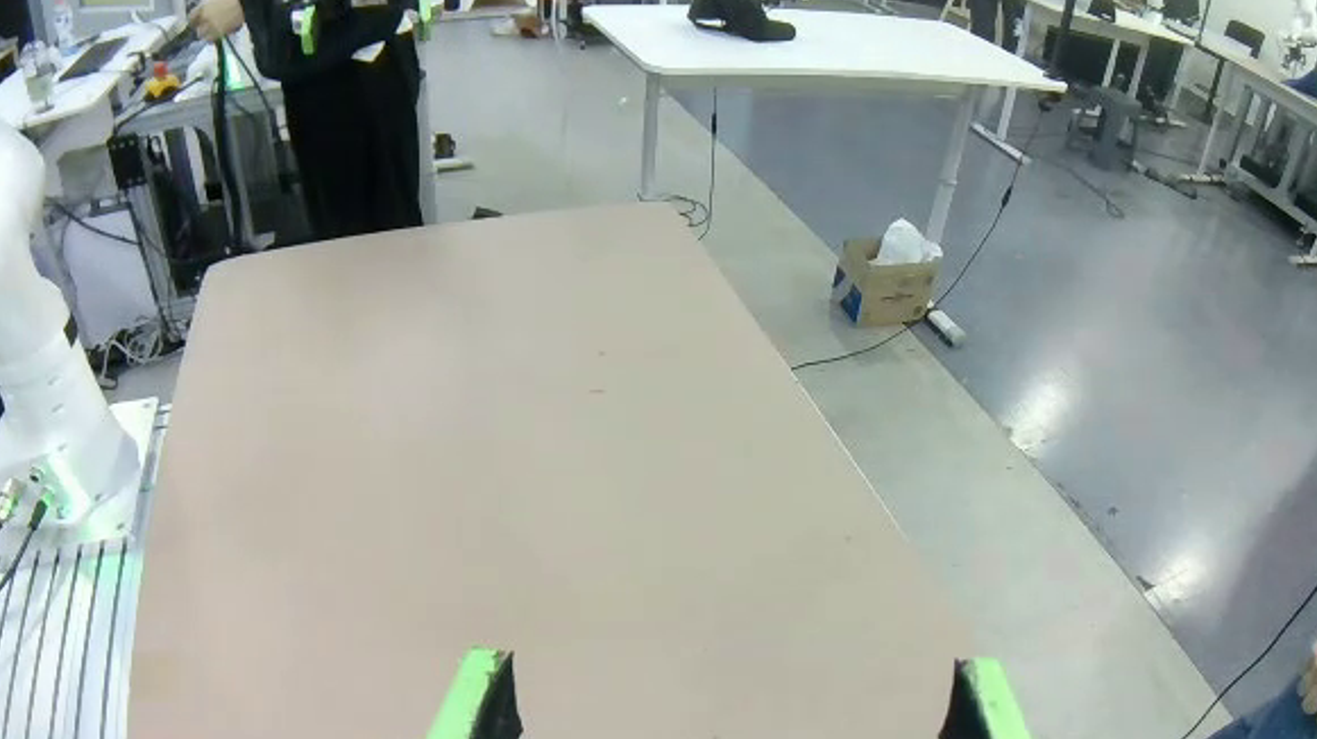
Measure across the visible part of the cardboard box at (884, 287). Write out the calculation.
Actual size ≈ 31.9 cm
Edges: (838, 273), (929, 301)
Size in pixels = √((929 - 838)² + (301 - 273)²) = 95 px
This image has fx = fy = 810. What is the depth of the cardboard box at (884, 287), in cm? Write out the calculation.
Distance from the camera = focal length × actual size / size in pixels = 810 × 31.9 / 95 = 272.0 cm
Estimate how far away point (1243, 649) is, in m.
1.680
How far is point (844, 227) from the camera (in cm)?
317.8
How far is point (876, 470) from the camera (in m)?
2.101
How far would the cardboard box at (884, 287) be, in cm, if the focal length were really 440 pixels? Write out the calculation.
Distance from the camera = focal length × actual size / size in pixels = 440 × 31.9 / 95 = 147.7 cm
